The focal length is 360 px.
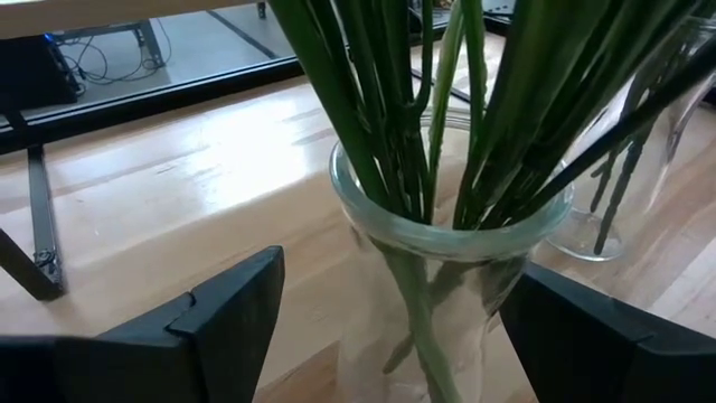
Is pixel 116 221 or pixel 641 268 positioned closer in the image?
pixel 641 268

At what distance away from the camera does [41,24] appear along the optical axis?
5.64 inches

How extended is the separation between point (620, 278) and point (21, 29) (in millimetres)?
330

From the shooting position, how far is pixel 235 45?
8.800 ft

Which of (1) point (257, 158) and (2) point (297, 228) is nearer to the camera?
(2) point (297, 228)

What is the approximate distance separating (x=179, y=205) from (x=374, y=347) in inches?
7.12

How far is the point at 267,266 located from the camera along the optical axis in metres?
0.090

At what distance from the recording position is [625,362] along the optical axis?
60 millimetres

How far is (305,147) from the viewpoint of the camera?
0.334 m

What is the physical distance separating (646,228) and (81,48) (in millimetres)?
3251

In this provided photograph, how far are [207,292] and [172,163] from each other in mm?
276

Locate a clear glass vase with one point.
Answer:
(449, 263)

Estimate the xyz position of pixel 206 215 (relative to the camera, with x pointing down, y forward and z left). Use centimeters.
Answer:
(0.8, 26.4, 11.2)

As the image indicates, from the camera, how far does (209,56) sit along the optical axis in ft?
8.267

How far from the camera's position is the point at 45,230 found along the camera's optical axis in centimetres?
24.7

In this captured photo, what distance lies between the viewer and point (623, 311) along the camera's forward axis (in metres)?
0.069

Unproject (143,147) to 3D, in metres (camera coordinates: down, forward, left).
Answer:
(-0.053, 0.330, 0.199)

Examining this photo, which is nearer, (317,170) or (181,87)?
(317,170)
